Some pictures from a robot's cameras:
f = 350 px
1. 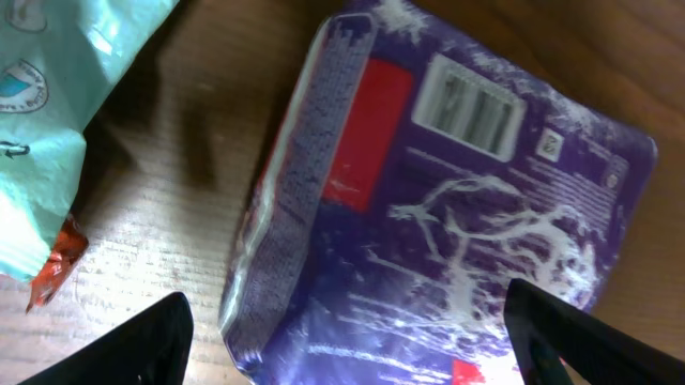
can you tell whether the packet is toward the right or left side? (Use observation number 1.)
right

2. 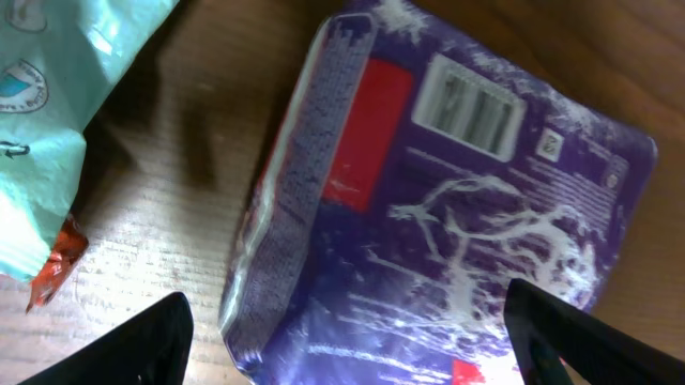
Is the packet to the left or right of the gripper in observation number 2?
right

